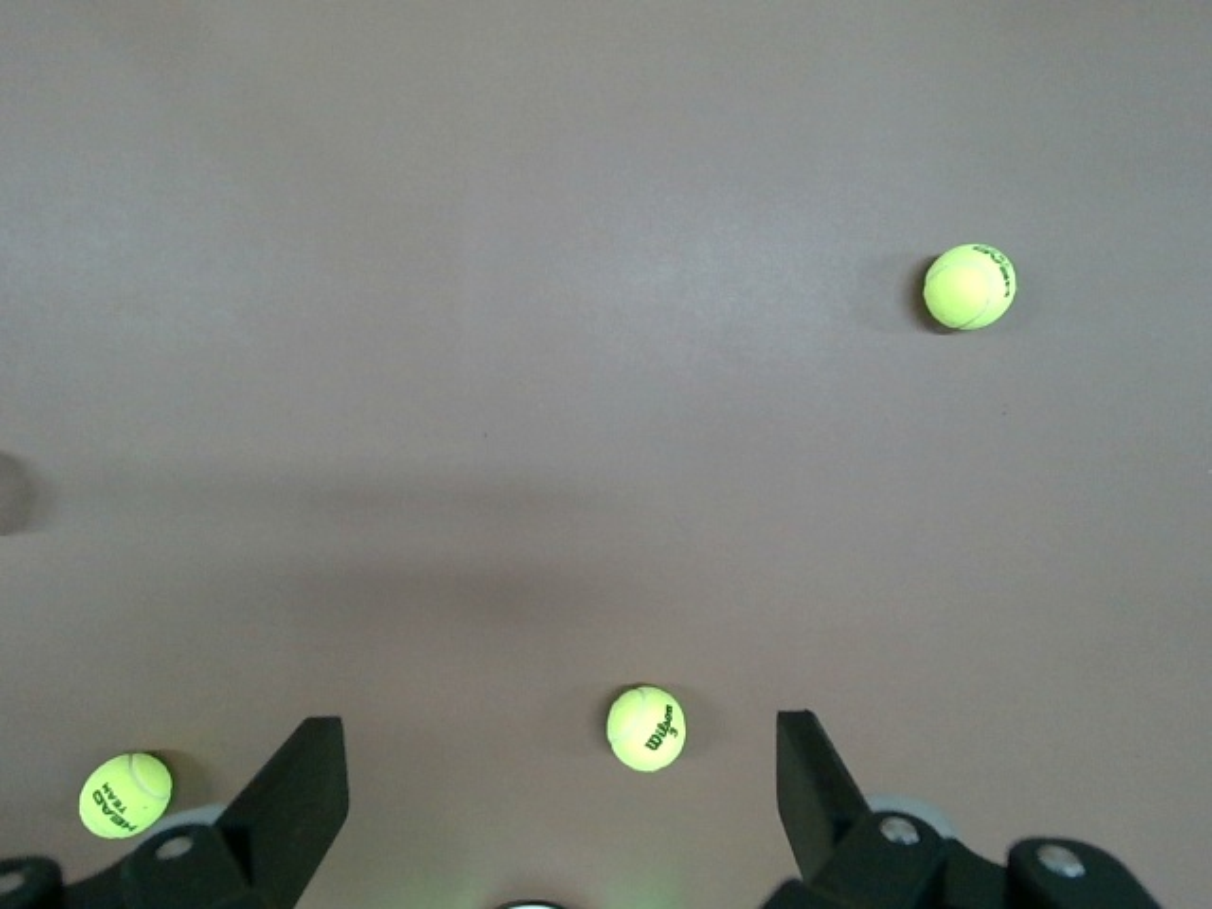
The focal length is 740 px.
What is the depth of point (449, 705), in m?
0.669
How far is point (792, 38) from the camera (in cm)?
59.3
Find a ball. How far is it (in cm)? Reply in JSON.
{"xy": [970, 279], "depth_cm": 56.4}
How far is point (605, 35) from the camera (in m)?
0.593
